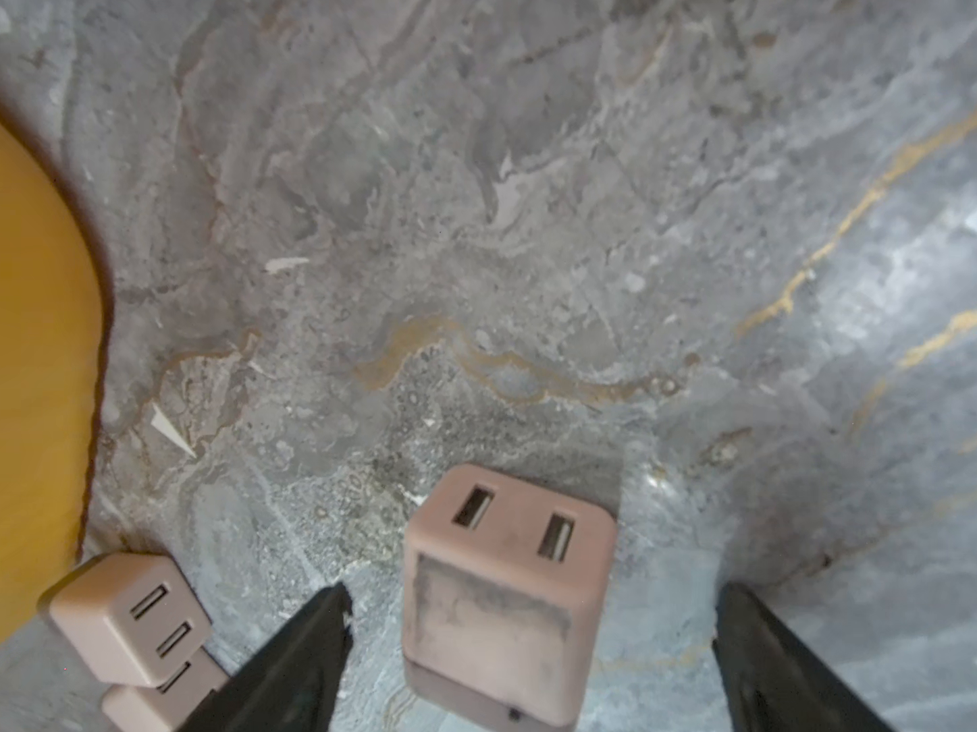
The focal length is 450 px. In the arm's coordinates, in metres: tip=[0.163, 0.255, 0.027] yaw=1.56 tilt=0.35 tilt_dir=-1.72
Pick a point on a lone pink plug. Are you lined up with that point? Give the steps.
Lone pink plug: at (498, 608)
Spot straight below the gripper: (546, 616)
Gap right in the image ≈ -0.006 m
Gap up in the image ≈ 0.009 m
Image right, in the arm's axes = (cos(yaw), sin(yaw)) = (cos(1.56), sin(1.56)) = (0.011, 1.000)
Image up, in the arm's axes = (-sin(yaw), cos(yaw)) = (-1.000, 0.011)
Move = gap right × image right + gap up × image up = -0.006 × (0.011, 1.000) + 0.009 × (-1.000, 0.011) = (-0.009, -0.006) m
Goal = tip + move = (0.163, 0.255) + (-0.009, -0.006) = (0.154, 0.249) m
Distance to move = √((-0.009)² + (-0.006)²) = 0.011 m
Lined up (within 0.02 m)? 0.011 < 0.02, so yes
